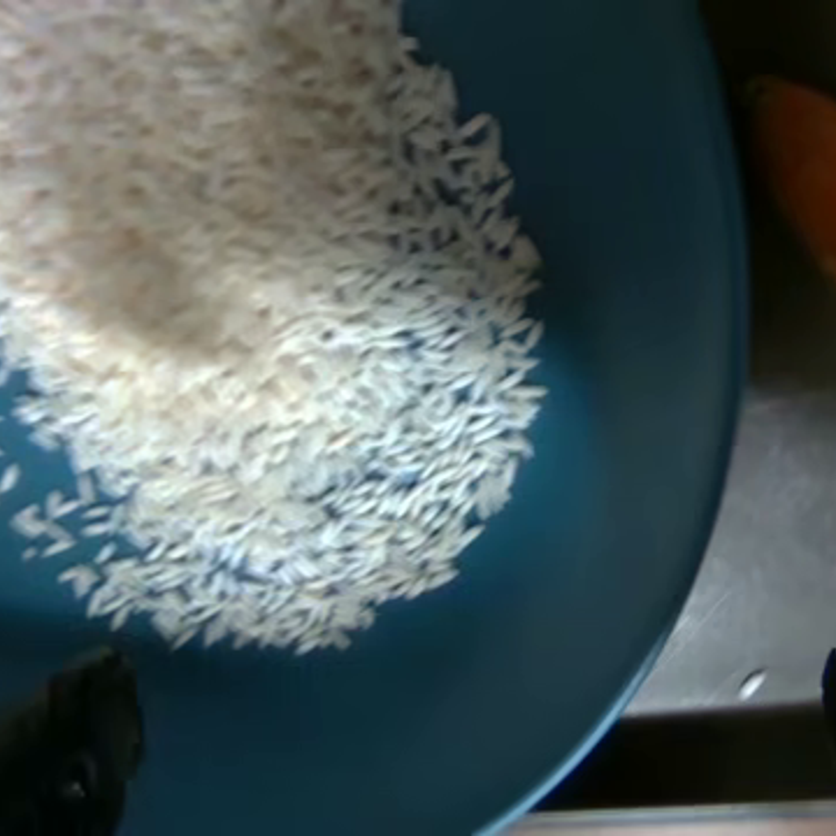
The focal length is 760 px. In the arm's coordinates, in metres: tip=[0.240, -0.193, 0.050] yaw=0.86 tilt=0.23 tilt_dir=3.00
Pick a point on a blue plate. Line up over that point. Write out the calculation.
Blue plate: pixel (407, 734)
Going straight down, the gripper lands at: (505, 537)
Gap right in the image ≈ -0.016 m
Gap up in the image ≈ -0.036 m
Image right, in the arm's axes = (cos(yaw), sin(yaw)) = (cos(0.86), sin(0.86)) = (0.652, 0.758)
Image up, in the arm's axes = (-sin(yaw), cos(yaw)) = (-0.758, 0.652)
Move = gap right * image right + gap up * image up = -0.016 * (0.652, 0.758) + (-0.036) * (-0.758, 0.652) = (0.017, -0.036) m
Target = tip + move = (0.240, -0.193) + (0.017, -0.036) = (0.257, -0.229) m
Distance to move = sqrt(0.017^2 + (-0.036)^2) = 0.040 m
Lined up already (within 0.02 m)? 0.040 >= 0.02, so no
